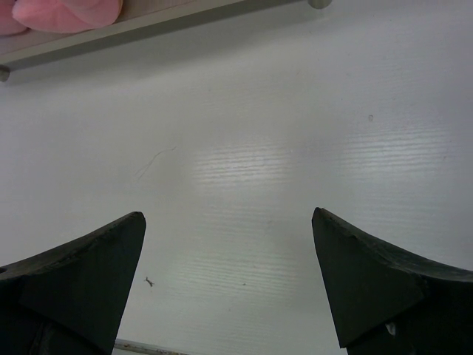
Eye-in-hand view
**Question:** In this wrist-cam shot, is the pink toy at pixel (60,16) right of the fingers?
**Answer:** no

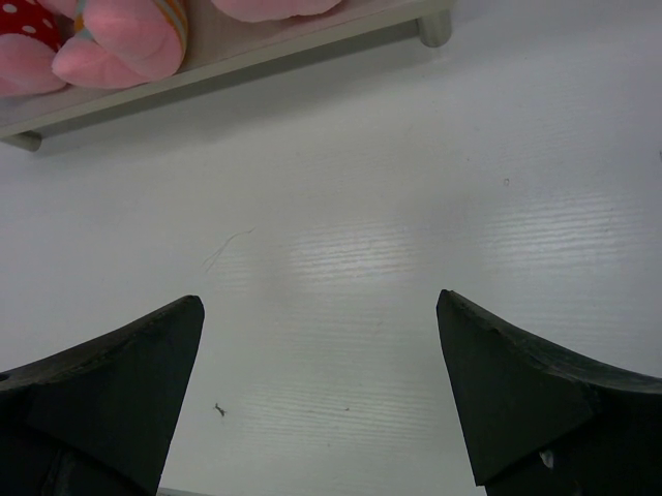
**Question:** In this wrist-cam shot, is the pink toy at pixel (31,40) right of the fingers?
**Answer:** no

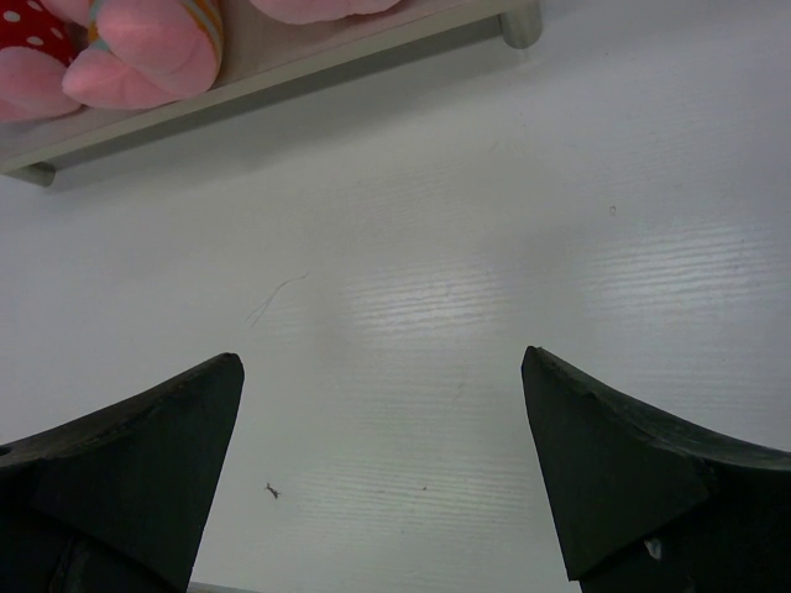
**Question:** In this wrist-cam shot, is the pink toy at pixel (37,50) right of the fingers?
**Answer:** no

